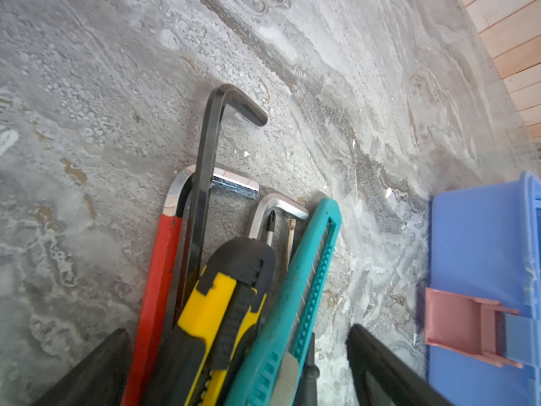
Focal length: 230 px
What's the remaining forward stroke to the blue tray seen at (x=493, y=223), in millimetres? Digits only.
115

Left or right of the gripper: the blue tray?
right

